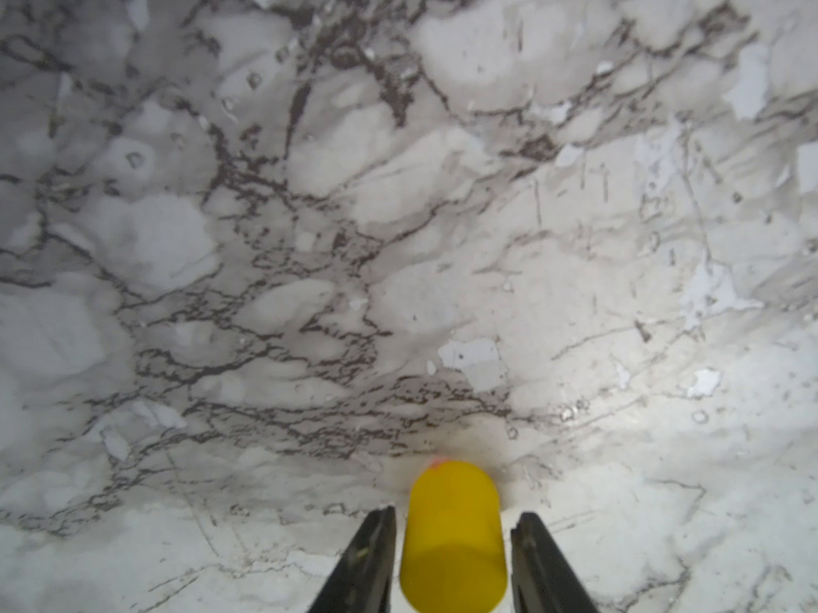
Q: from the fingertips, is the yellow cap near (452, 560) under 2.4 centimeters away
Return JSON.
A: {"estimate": true}
